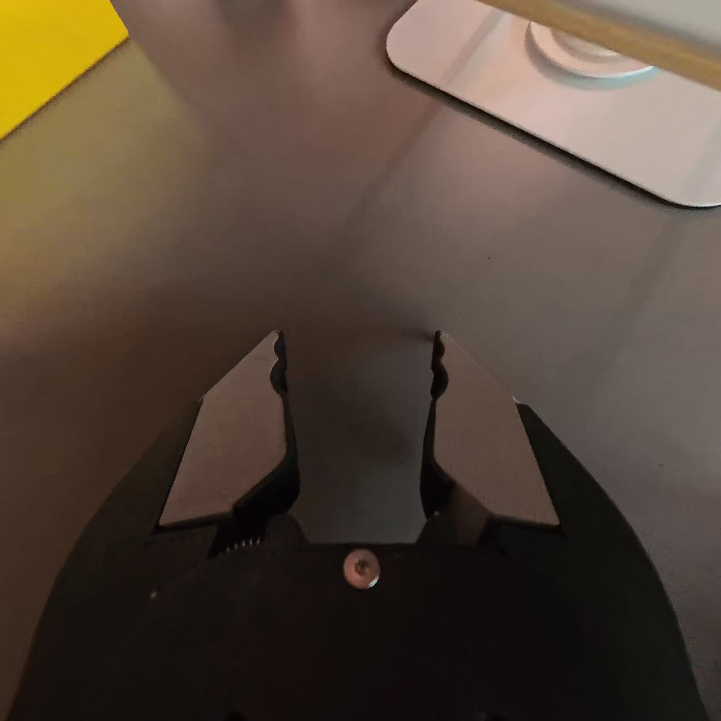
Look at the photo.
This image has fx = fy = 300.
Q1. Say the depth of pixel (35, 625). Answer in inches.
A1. approx. 5.8 in

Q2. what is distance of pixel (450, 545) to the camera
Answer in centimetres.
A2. approx. 5.3 cm

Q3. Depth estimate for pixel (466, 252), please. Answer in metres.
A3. approx. 0.164 m

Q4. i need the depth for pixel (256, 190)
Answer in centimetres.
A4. approx. 19.2 cm

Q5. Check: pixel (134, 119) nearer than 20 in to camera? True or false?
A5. true

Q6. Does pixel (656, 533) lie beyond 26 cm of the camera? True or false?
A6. false

